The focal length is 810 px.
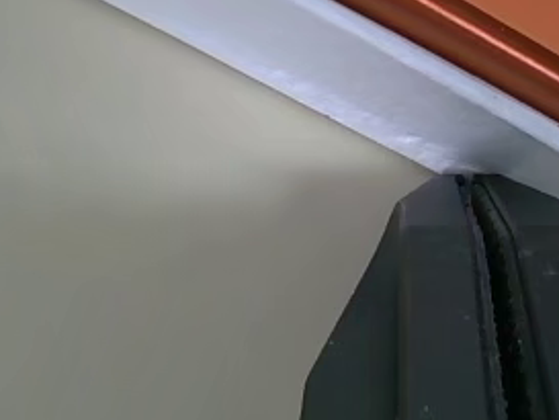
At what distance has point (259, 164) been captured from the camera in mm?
101

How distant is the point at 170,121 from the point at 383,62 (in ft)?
0.09

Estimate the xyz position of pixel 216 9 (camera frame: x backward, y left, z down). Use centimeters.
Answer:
(-8.8, 0.7, -2.2)

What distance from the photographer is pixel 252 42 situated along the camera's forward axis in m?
0.09

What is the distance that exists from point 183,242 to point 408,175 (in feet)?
0.10

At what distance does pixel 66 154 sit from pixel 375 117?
36 millimetres

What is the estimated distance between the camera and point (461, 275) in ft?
0.23

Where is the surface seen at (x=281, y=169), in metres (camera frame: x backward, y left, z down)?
(-0.102, 0.000, -0.005)

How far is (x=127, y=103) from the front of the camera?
0.10 meters

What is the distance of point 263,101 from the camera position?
0.10m

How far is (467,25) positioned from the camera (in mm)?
82

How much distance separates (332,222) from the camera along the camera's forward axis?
0.338 feet

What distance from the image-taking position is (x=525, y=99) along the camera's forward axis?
0.285 feet

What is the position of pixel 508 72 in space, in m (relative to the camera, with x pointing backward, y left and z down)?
(-0.085, -0.025, -0.015)

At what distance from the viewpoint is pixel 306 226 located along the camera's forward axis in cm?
10.2

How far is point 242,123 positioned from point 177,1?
0.02 m

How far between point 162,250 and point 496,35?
0.148 feet

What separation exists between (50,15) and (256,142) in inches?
1.10
